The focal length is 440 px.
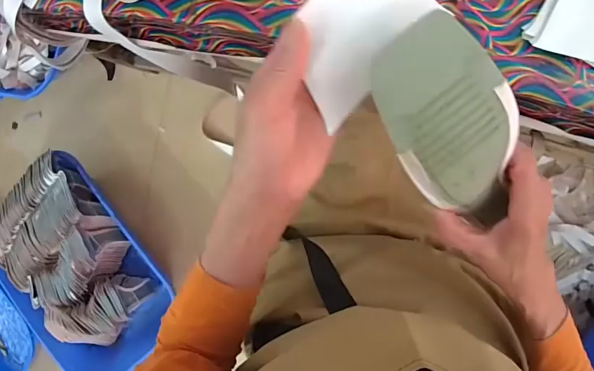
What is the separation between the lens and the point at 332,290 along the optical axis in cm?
39.9

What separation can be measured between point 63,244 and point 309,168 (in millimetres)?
926

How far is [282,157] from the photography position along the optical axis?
0.292 meters

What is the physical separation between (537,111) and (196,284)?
380mm

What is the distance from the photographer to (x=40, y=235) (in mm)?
1035

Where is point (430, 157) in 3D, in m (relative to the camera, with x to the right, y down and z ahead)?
(0.081, -0.017, 0.260)

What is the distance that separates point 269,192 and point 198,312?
5.20 inches

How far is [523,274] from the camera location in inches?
11.97

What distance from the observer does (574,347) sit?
1.074 ft

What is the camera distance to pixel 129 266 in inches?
45.53

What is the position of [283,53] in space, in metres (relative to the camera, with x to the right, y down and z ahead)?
(-0.009, -0.082, 0.265)

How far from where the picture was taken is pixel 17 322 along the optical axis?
1.359 m

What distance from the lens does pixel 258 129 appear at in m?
0.277

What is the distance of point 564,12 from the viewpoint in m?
0.332

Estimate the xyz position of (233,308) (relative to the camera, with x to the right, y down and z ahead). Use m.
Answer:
(-0.053, 0.102, 0.355)
